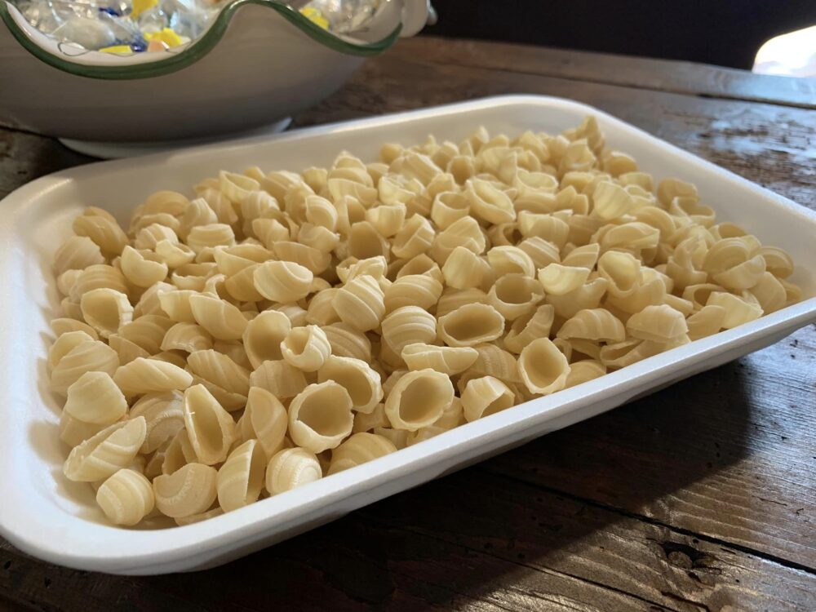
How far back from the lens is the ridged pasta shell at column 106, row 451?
The ridged pasta shell at column 106, row 451 sits about 0.279 m away.

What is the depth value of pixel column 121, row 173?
Looks like 0.401 m.

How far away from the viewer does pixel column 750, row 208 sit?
Estimated at 0.397 m.

